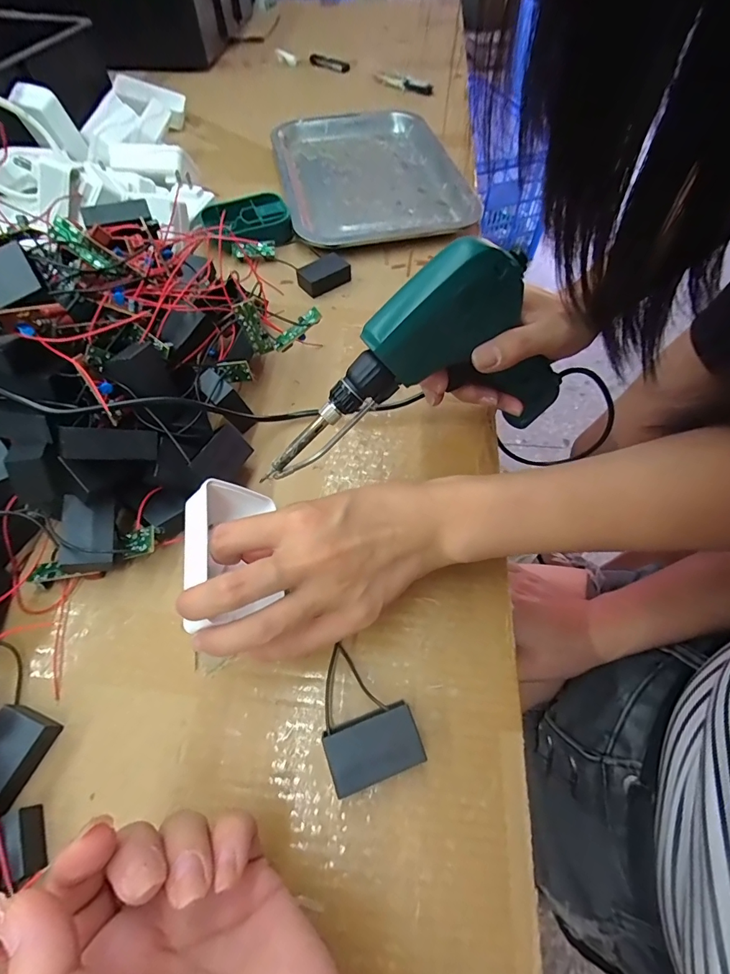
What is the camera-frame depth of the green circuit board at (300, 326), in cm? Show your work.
Edges: (275, 350), (320, 312)
Real size across the line of sight ≈ 4.6 cm
Size in the image = √((320 - 275)² + (350 - 312)²) = 59 px
Focal length ≈ 430 px
Distance = focal length · real size / size in the image = 430 · 4.6 / 59 = 33.5 cm
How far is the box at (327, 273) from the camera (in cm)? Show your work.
Edges: (299, 286), (347, 262)
Real size across the line of sight ≈ 5.4 cm
Size in the image = √((347 - 299)² + (286 - 262)²) = 54 px
Distance = focal length · real size / size in the image = 430 · 5.4 / 54 = 43.0 cm
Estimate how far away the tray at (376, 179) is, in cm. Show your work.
Edges: (282, 194), (476, 194)
Real size across the line of sight ≈ 24.0 cm
Size in the image = 476 - 282 = 194 px
Distance = focal length · real size / size in the image = 430 · 24.0 / 194 = 53.2 cm
